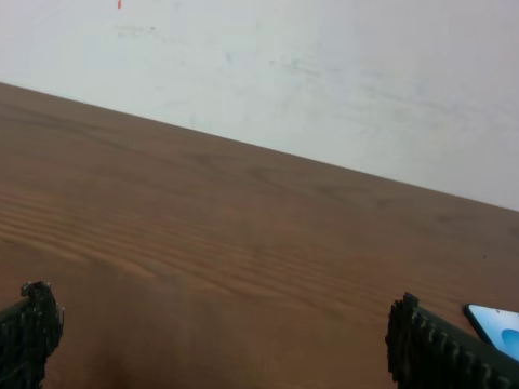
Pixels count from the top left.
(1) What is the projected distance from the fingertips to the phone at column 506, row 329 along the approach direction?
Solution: approximately 18.9 centimeters
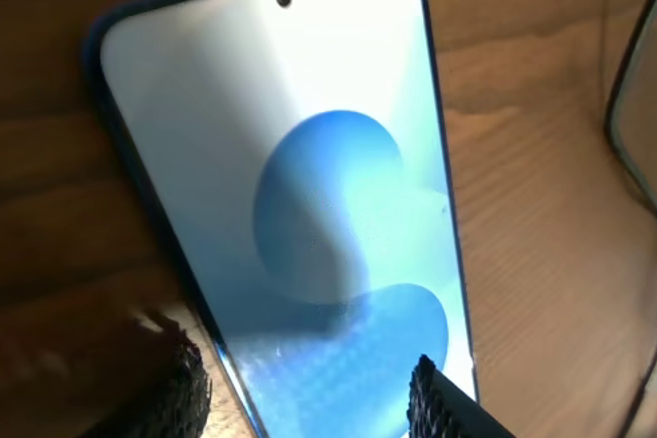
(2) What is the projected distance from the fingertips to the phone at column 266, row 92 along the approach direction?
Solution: approximately 1.7 centimeters
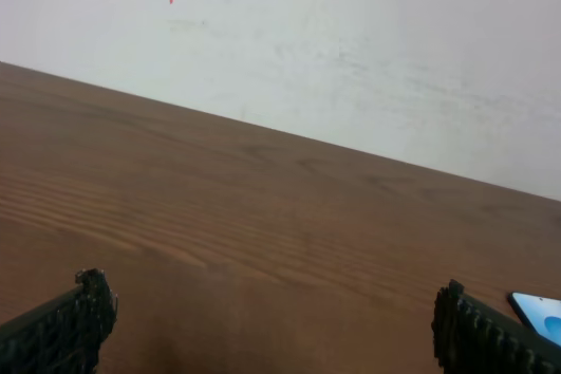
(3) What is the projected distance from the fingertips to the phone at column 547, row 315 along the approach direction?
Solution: approximately 19.0 centimeters
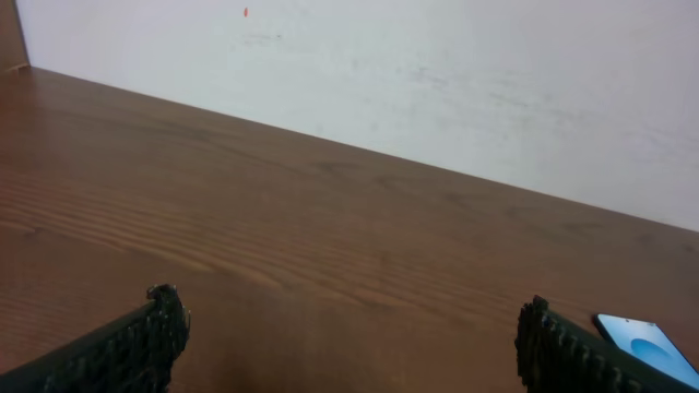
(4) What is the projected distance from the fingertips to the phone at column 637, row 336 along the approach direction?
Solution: approximately 19.0 centimeters
